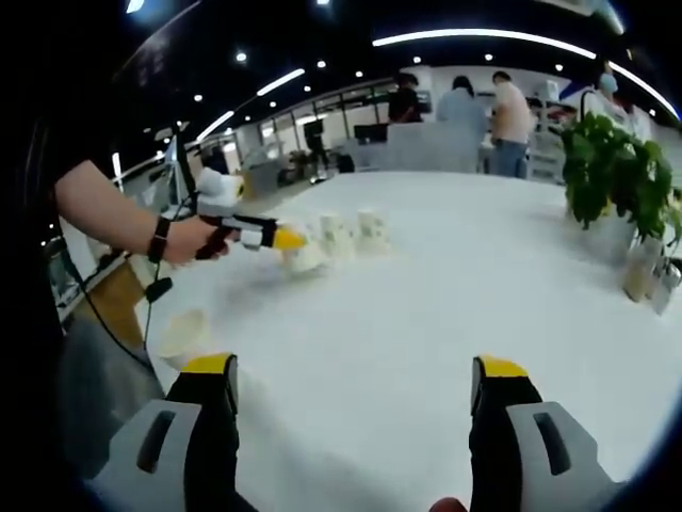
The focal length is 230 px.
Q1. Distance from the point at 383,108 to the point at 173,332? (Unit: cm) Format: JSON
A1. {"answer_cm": 603.0}

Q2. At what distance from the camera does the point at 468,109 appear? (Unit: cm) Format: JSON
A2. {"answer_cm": 159.5}

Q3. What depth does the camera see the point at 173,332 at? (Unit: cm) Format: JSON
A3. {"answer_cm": 18.8}

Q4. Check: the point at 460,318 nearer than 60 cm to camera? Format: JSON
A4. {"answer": true}

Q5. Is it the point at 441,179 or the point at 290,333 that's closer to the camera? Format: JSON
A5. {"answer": "point at 290,333"}

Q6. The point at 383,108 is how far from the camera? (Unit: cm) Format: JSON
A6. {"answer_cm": 471.9}

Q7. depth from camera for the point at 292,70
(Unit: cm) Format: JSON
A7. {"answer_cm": 331.3}

